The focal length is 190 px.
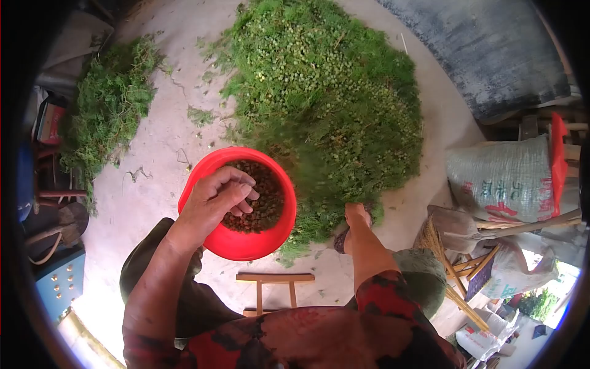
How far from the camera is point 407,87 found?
0.730 m

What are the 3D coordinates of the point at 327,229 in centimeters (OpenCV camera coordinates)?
(7.9, 18.6, 71.3)

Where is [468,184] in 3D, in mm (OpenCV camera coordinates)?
(794, 16, 675)

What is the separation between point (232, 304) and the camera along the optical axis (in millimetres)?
700

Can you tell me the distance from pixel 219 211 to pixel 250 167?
322 millimetres

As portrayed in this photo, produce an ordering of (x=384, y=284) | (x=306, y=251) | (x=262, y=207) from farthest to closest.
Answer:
(x=306, y=251) > (x=262, y=207) > (x=384, y=284)

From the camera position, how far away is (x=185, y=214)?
0.619 feet

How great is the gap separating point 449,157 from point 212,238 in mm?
1141

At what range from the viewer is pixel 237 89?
0.626m

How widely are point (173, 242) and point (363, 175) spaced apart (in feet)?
2.112

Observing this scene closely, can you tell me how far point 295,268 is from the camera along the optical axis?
2.365ft

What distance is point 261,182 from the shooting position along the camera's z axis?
1.790 ft

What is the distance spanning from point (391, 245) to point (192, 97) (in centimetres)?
107.9

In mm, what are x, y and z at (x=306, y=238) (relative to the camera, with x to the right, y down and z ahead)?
(-2, 216, 693)

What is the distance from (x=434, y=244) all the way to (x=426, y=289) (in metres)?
0.592

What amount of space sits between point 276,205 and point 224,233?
18.6 centimetres

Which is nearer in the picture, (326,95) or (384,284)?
(384,284)

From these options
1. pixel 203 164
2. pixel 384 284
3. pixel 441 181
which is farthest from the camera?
pixel 441 181

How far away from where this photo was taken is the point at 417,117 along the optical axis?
0.768 m

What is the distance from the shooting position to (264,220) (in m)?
0.562

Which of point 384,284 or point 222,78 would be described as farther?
point 222,78

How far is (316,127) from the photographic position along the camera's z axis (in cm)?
62.6
